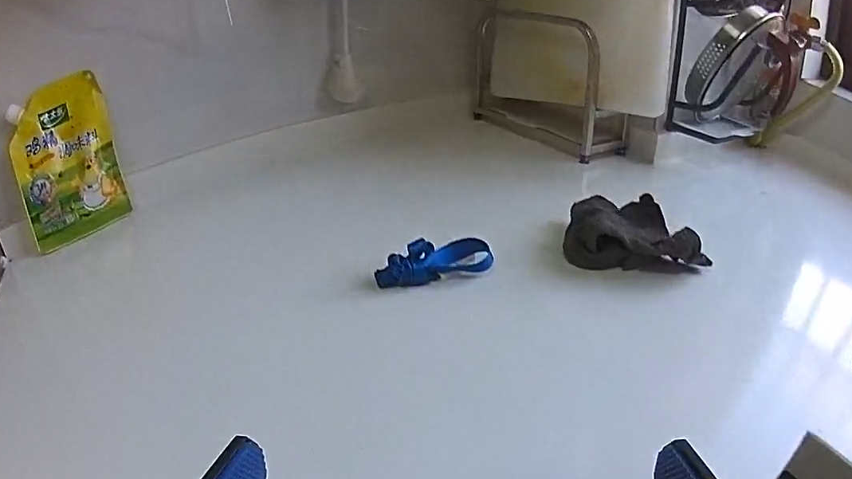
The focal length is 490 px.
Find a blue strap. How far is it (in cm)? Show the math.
Location: (422, 263)
Edge pixels: (376, 272), (489, 247)
Size in pixels = sqrt((489 - 376)**2 + (272 - 247)**2) = 116 px
Actual size ~ 8.3 cm
Distance from the camera = focal length * actual size / size in pixels = 490 * 8.3 / 116 = 35.1 cm
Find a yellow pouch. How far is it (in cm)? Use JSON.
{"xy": [72, 190], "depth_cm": 39.2}
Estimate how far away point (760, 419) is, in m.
0.244
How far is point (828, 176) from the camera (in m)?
0.604
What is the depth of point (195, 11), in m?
0.406
